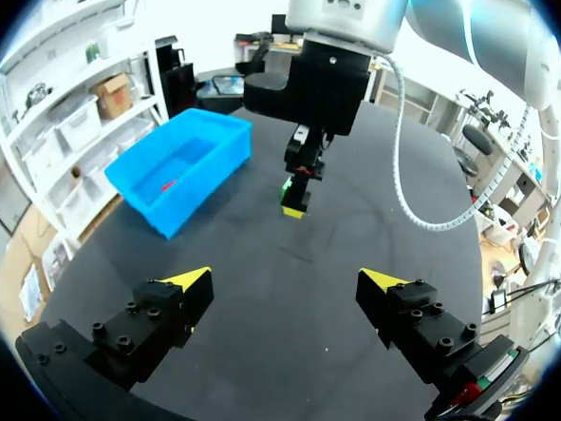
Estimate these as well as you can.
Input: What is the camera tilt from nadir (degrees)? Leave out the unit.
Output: 38
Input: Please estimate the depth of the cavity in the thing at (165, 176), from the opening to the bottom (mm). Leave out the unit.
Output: 69
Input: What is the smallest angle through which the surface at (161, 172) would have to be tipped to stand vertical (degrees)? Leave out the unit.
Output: 86
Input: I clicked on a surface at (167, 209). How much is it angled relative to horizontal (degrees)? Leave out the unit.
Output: 85
